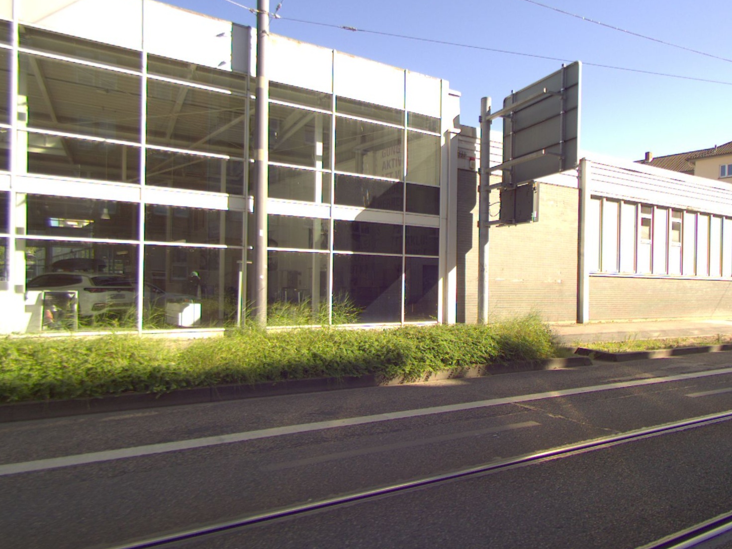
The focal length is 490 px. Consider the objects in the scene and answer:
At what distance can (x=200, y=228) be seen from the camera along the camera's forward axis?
3046cm

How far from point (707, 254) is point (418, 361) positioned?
1953 centimetres

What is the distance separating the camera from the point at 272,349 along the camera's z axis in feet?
23.5

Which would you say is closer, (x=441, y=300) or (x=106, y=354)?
(x=106, y=354)

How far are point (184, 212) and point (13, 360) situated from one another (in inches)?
1128

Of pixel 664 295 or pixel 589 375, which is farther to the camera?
pixel 664 295

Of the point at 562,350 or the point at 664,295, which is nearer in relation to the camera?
the point at 562,350

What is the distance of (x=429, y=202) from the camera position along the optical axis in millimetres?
14901

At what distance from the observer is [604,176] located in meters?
17.6

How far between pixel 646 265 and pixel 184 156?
2004cm

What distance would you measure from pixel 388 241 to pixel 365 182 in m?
2.32

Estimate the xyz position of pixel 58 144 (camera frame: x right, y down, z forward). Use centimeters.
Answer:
(-1234, -502, 2082)

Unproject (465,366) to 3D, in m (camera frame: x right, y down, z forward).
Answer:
(1.70, 1.51, 8.27)

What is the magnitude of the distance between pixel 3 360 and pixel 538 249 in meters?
14.4

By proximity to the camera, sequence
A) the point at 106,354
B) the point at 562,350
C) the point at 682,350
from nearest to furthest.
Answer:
1. the point at 106,354
2. the point at 562,350
3. the point at 682,350

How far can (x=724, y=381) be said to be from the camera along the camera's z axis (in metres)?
7.19

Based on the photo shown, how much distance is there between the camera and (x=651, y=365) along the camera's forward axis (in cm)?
871

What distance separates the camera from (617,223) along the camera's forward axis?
18.0m

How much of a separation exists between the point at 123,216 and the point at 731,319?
35.5m

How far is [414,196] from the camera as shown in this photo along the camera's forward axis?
1546cm

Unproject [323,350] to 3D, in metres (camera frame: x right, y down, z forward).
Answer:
(-0.62, 1.10, 7.40)

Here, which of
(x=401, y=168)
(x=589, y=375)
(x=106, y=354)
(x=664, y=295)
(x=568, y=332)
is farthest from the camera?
(x=664, y=295)

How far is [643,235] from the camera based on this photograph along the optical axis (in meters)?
18.9
